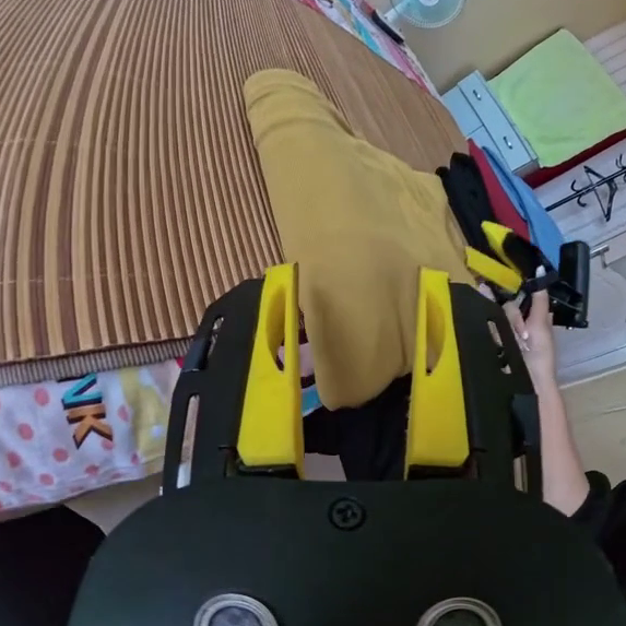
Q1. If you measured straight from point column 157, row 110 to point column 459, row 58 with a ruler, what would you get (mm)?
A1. About 2306 mm.

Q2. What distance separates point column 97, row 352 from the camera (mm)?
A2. About 156 mm.

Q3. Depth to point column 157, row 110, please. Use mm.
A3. About 211 mm.

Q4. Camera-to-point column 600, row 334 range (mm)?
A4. About 1642 mm.

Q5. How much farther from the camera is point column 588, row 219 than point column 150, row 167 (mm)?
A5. About 1327 mm.

